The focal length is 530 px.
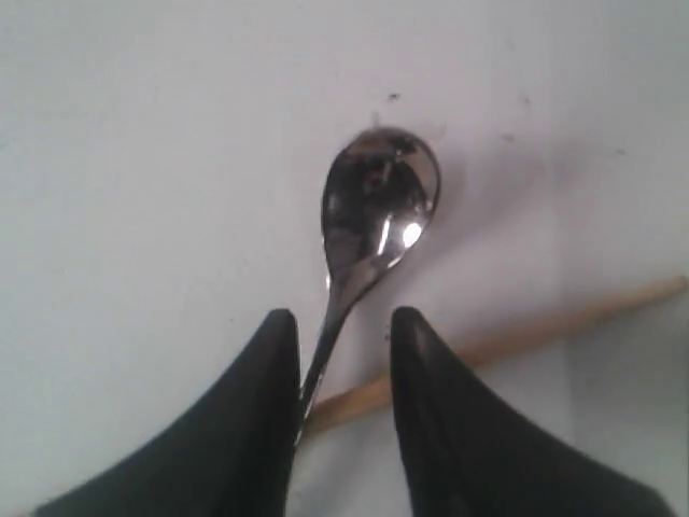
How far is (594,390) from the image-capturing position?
0.497 ft

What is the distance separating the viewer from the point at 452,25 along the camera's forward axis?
15.6 cm

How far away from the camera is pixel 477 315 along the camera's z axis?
0.152 meters

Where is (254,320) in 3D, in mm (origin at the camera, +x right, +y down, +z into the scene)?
(-25, 24, 151)

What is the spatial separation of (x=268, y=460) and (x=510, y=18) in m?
0.136

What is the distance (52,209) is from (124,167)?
0.023 m

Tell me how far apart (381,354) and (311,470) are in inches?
1.46

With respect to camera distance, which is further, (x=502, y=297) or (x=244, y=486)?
(x=502, y=297)

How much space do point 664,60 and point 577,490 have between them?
0.448 feet

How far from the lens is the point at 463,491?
0.213ft

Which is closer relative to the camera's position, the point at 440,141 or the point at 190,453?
the point at 190,453

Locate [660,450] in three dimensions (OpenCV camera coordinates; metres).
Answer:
(0.090, 0.061, 0.151)

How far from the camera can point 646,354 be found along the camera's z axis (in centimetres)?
15.2

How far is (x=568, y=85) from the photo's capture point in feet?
0.510

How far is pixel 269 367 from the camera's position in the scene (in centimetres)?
9.8

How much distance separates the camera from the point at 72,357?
0.490ft

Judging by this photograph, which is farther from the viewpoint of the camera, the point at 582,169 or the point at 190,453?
the point at 582,169
